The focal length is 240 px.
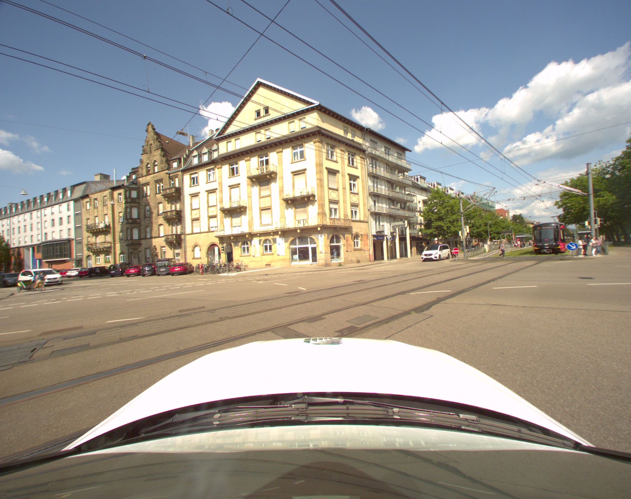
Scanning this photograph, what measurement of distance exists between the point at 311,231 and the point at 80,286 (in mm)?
21985

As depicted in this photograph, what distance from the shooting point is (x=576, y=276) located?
9487 mm

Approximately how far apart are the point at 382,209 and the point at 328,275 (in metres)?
21.9

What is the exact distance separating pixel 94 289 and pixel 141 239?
27.0 m

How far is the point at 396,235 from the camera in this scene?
127ft

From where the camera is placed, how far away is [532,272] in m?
11.6

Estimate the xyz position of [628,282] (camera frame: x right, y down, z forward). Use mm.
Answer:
(10099, 1097, 7729)

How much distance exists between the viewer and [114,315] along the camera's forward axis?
281 inches

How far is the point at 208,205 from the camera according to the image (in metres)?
34.4

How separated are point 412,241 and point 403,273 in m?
38.8

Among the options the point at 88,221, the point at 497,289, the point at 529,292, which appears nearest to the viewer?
the point at 529,292

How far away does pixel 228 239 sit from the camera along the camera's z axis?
32718 mm

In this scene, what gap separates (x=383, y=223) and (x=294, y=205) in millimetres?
14527

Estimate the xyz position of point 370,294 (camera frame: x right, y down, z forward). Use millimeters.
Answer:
(1677, 1542, 7874)

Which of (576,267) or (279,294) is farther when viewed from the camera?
(576,267)

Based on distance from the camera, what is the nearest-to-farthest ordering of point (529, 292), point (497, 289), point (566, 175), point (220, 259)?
point (529, 292) → point (497, 289) → point (566, 175) → point (220, 259)

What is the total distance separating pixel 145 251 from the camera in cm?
4043

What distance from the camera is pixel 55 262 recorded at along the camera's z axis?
53.2 metres

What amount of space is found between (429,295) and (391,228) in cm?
3154

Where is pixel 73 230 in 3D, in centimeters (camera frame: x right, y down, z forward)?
(-5201, -361, 4985)

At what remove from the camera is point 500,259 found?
22.7 metres

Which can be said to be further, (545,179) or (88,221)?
(88,221)

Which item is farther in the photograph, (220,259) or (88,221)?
(88,221)
